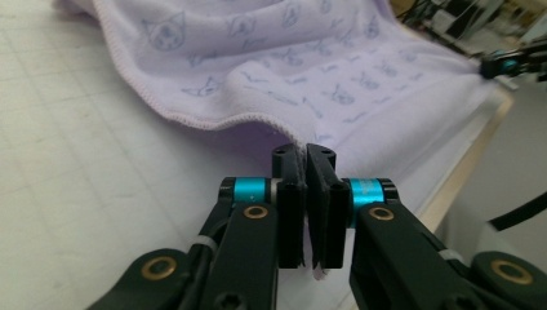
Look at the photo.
How far do you reckon the spot at pixel (x=305, y=38) is from the towel at (x=310, y=58)? [inches] 0.8
Estimate depth: the towel at (x=310, y=58). [inches] 10.2
Camera-to-spot at pixel (x=360, y=52) range? [inches] 12.1
Report the depth value at the spot at pixel (x=305, y=38). [inches] 10.2
What depth would a depth sensor at the camera report for the spot at pixel (x=423, y=211)? [inches] 7.3
Say the depth of the spot at pixel (x=434, y=127). [inches] 9.1
Tell me how far it is between the spot at pixel (x=434, y=127) and the spot at pixel (x=523, y=191). [inches] 65.6
The spot at pixel (x=70, y=296) and the spot at pixel (x=428, y=32): which one is nearer to the camera? spot at pixel (x=70, y=296)
